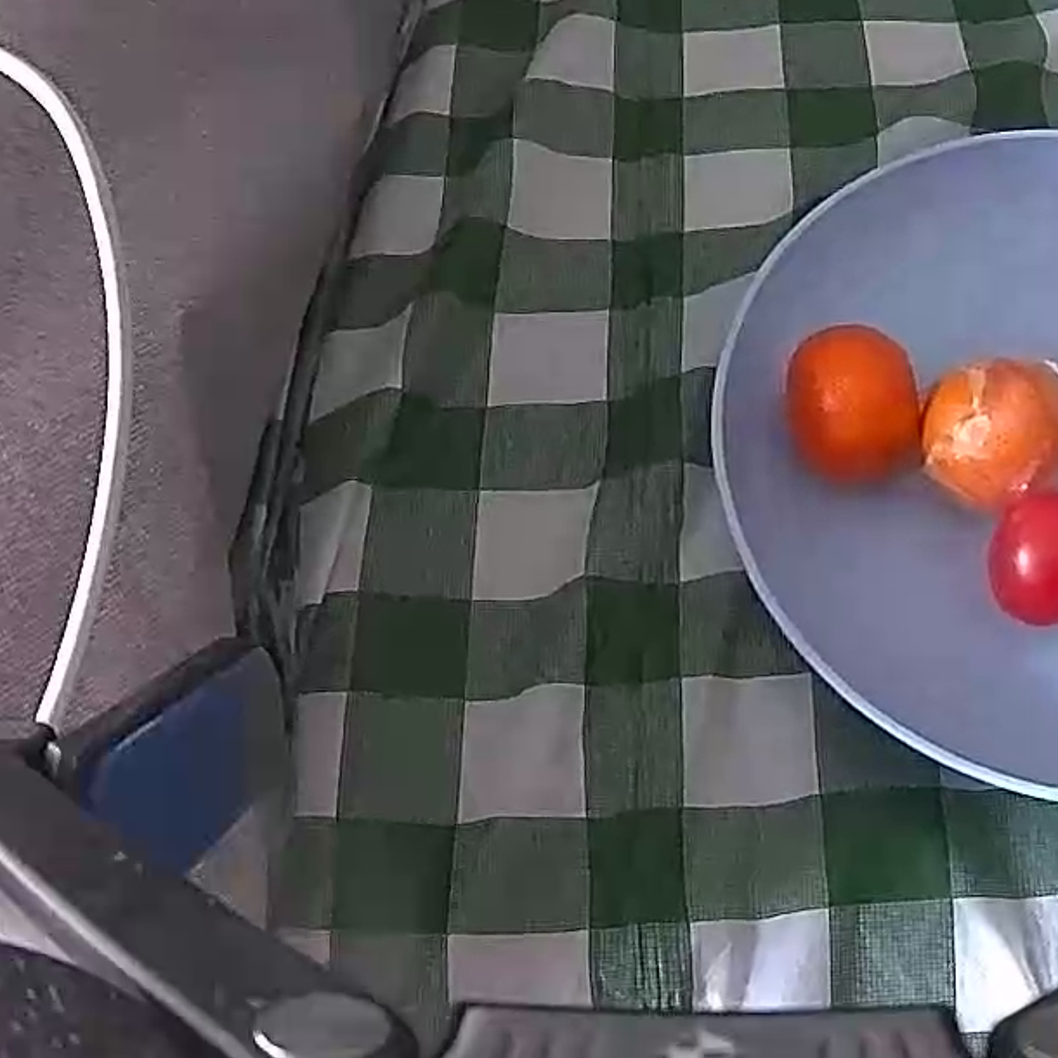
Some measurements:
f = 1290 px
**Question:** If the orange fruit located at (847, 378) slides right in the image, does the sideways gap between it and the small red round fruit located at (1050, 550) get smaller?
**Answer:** yes

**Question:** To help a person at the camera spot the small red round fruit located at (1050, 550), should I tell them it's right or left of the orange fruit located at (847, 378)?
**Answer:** right

